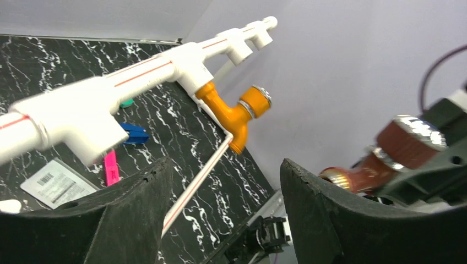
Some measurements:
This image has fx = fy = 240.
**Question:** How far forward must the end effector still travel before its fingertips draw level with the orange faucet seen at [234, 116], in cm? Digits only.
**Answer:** 12.6

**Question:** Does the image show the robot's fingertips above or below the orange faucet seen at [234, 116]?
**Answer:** below

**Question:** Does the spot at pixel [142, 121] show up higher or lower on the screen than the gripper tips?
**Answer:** higher

